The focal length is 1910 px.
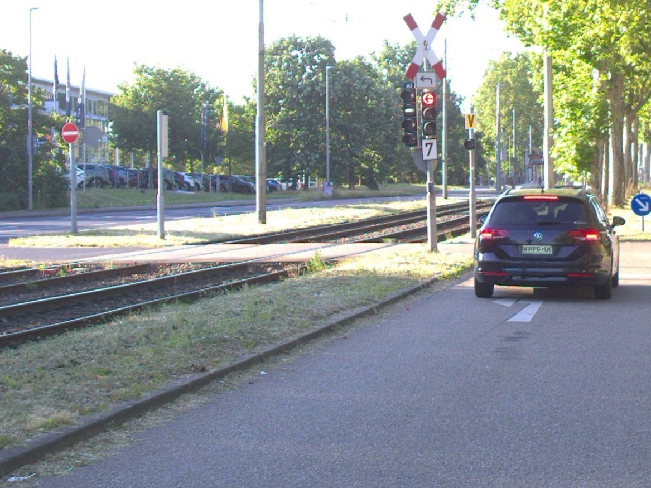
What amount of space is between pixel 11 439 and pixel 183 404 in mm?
2367

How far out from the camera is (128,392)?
41.6 feet

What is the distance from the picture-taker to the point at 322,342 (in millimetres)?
17833

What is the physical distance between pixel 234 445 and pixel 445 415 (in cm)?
193

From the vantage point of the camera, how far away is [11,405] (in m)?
11.8

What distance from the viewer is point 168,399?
1274 centimetres

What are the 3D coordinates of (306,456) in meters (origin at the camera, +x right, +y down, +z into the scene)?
(-0.11, 1.18, 10.72)

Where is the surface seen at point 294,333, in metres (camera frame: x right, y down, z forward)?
(-0.28, 0.82, 17.61)

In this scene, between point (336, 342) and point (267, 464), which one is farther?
point (336, 342)

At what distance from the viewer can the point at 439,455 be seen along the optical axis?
35.4 feet

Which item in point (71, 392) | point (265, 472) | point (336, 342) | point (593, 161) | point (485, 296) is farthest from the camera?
point (593, 161)

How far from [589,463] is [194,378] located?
410 cm

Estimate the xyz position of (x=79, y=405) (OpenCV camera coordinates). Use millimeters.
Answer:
(-1518, 990, 11866)

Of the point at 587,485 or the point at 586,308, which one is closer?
the point at 587,485

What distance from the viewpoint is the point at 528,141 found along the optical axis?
156ft

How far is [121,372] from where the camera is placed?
13448mm

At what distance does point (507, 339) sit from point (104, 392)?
703cm

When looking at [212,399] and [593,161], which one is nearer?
[212,399]

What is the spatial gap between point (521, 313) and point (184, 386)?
31.4ft

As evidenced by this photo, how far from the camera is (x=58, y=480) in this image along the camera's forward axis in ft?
32.2

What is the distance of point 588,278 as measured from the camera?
24.3 metres

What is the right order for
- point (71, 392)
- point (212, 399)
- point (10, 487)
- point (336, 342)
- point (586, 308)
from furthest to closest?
point (586, 308) → point (336, 342) → point (212, 399) → point (71, 392) → point (10, 487)

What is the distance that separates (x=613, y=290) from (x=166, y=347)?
10.2 m
